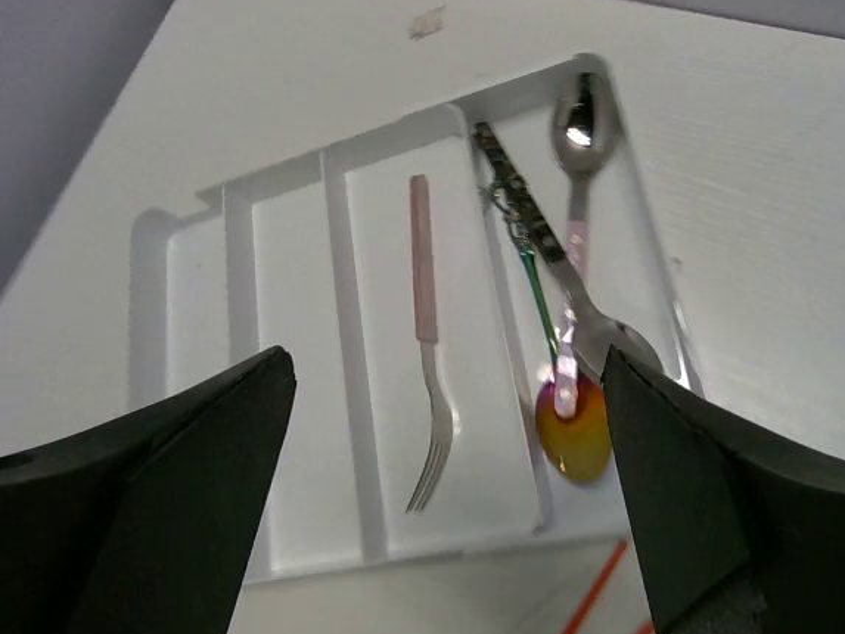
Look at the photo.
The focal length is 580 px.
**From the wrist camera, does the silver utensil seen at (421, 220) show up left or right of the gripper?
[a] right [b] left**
b

